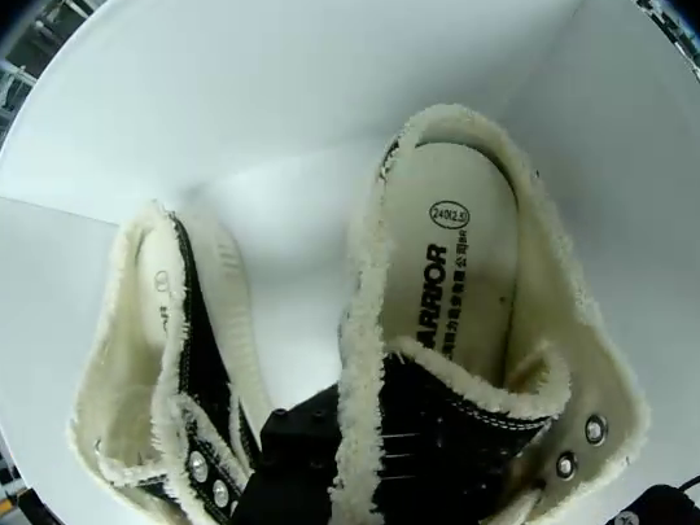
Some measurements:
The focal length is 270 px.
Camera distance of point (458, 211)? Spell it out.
Thirteen centimetres
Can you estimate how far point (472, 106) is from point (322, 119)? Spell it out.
Ten centimetres
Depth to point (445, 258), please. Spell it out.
Thirteen centimetres
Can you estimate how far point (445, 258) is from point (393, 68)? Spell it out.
Fifteen centimetres
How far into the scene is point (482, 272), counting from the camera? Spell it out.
Thirteen centimetres
